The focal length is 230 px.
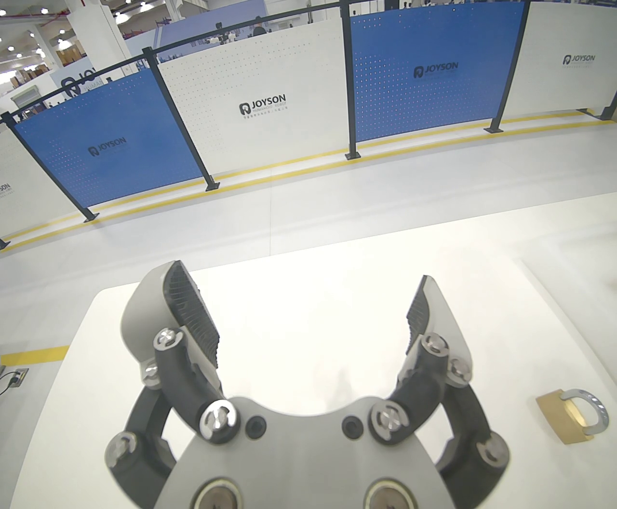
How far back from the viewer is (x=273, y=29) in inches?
62.98

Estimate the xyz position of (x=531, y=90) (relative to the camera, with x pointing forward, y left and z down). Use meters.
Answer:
(1.930, -2.150, -1.647)

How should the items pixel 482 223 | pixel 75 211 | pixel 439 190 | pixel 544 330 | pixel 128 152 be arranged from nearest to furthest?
pixel 544 330 → pixel 482 223 → pixel 439 190 → pixel 128 152 → pixel 75 211

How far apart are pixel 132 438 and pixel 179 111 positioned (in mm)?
2484

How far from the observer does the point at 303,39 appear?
1620 mm

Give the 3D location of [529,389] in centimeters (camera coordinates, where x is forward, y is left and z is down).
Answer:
(21.4, -22.9, 12.6)

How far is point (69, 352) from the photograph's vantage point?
339mm

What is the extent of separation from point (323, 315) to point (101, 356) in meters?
0.334

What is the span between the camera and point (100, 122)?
6.053 feet

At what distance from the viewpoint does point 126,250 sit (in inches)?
74.07

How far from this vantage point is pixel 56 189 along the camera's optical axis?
2.317 meters

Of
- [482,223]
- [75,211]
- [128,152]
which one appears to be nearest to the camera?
[482,223]

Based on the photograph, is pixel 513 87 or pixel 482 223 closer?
pixel 482 223

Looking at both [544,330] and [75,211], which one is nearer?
[544,330]

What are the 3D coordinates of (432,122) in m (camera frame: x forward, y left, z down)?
(2.131, -1.223, -1.366)

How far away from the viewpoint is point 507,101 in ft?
6.667

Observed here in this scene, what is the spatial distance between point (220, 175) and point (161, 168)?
560mm

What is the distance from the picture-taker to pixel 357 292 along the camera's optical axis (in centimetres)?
32.3

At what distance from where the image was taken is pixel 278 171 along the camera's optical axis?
7.400ft

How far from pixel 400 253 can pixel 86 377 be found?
0.497 metres

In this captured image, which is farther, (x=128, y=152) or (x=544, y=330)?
(x=128, y=152)

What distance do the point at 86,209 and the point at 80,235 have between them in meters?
0.409

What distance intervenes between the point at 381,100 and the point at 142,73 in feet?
6.373
